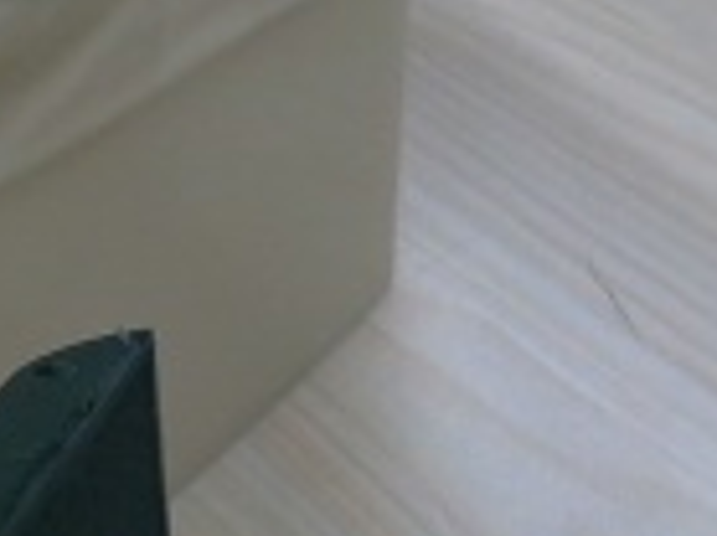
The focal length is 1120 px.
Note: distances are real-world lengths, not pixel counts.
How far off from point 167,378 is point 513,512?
7.6cm

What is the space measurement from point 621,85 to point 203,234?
155 mm

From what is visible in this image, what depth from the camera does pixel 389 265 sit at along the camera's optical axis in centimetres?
25.4

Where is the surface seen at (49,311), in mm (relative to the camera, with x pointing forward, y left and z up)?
(165, 44, -7)

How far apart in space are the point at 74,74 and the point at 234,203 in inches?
2.01

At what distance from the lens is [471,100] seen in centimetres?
29.8

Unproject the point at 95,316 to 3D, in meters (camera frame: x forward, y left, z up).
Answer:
(0.175, 0.040, -0.008)

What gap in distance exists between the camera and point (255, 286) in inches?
8.23

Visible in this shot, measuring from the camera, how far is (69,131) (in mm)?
145

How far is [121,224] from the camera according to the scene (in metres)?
0.166

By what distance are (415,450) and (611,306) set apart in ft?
0.193

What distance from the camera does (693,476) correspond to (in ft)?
0.748

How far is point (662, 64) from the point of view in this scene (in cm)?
30.5

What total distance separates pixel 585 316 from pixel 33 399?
7.29 inches

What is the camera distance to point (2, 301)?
6.12 inches

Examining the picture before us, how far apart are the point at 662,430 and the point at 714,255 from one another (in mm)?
52

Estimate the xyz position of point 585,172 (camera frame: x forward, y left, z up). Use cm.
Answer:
(28.1, -5.8, 2.4)

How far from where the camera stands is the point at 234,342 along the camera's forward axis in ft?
0.700
